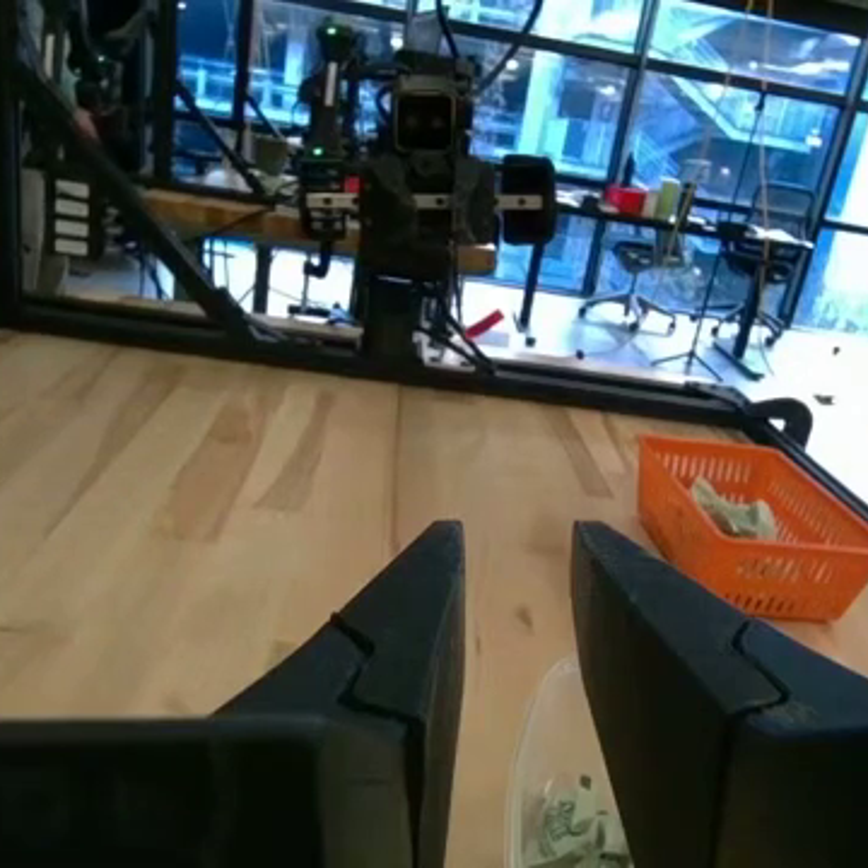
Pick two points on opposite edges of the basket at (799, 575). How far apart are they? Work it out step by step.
Actual size ≈ 17.2 cm
Opposite edges: (642, 438), (848, 608)
Apparent size = √((848 - 642)² + (608 - 438)²) = 267 px
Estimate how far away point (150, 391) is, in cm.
63.7
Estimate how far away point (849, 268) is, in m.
4.442
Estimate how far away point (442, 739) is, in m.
0.074
